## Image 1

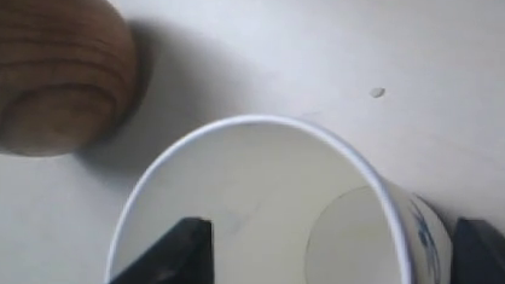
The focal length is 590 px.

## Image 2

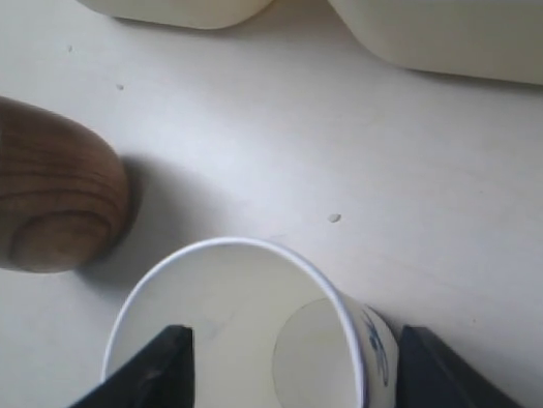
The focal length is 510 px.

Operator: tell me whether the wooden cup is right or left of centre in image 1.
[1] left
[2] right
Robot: [1] left
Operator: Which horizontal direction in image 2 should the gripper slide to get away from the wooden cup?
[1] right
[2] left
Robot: [1] right
